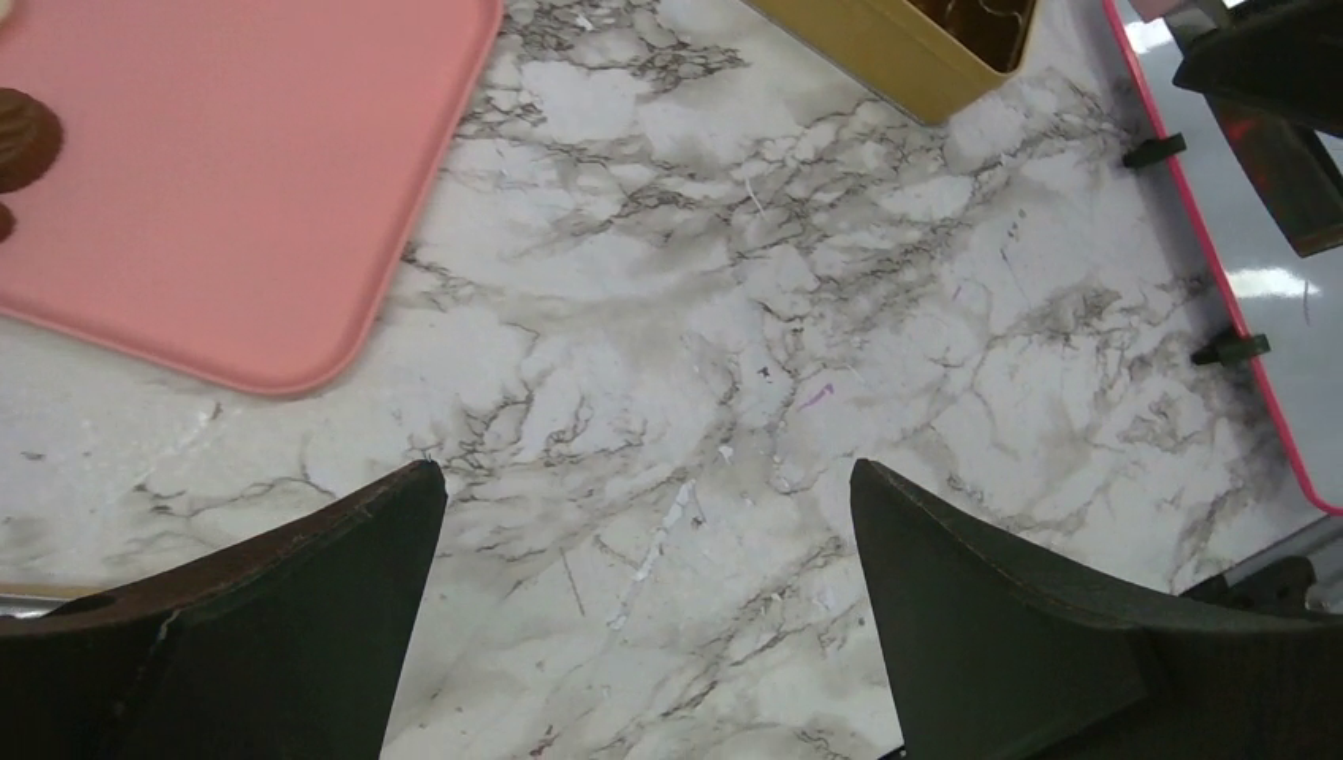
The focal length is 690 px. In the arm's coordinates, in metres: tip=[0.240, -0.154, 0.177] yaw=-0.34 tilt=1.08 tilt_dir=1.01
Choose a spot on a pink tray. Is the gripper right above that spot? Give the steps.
Pink tray: at (258, 111)
Spot straight below the gripper: (511, 489)
Error right in the picture: about -0.107 m
Error up in the picture: about 0.150 m
Picture right, in the arm's axes = (cos(yaw), sin(yaw)) = (cos(-0.34), sin(-0.34)) = (0.943, -0.333)
Picture up, in the arm's axes = (-sin(yaw), cos(yaw)) = (0.333, 0.943)
Move = error right * picture right + error up * picture up = -0.107 * (0.943, -0.333) + 0.150 * (0.333, 0.943) = (-0.051, 0.177) m
Target = tip + move = (0.240, -0.154) + (-0.051, 0.177) = (0.189, 0.023) m
Distance to move = sqrt((-0.051)^2 + 0.177^2) = 0.184 m
Lined up (within 0.02 m)? 0.184 >= 0.02, so no
